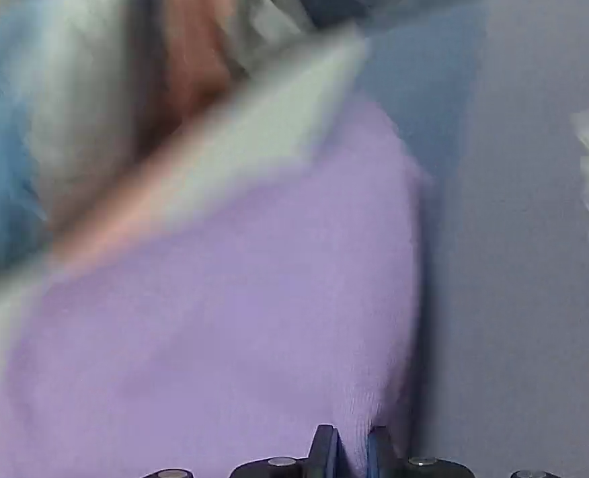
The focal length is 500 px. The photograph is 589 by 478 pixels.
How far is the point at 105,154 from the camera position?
1.750 feet

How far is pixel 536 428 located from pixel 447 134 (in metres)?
0.216

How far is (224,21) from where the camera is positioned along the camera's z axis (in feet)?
1.731

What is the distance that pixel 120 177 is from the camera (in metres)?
0.562

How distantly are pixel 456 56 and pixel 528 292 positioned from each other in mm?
268

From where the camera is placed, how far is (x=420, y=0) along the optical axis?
514 mm

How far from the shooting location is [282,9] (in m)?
0.532

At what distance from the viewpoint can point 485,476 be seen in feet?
0.548

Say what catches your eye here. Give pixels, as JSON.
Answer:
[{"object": "purple garment", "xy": [219, 312]}]

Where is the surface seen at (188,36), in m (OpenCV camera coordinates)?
(-0.123, -0.230, 0.521)

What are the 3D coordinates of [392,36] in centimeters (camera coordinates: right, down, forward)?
(9.7, -22.1, 49.8)

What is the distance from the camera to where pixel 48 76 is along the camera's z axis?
48.6cm

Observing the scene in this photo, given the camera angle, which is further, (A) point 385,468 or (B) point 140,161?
(B) point 140,161

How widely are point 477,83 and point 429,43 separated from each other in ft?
0.375

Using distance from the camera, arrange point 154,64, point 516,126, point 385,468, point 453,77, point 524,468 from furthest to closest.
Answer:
1. point 154,64
2. point 453,77
3. point 516,126
4. point 524,468
5. point 385,468

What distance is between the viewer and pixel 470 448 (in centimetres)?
17.8

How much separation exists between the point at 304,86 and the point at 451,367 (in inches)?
14.81

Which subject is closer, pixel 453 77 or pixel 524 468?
pixel 524 468
